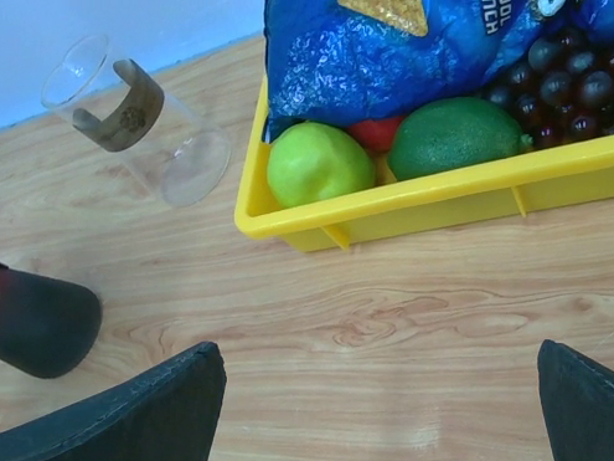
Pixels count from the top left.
please estimate depth for the blue chip bag at (407, 46)
Measure in millimetres.
Answer:
~310 millimetres
If I wanted my jaws lined up with the blue chip bag at (407, 46), how far would I slide sideways (millimetres)?
Answer:
20 millimetres to the right
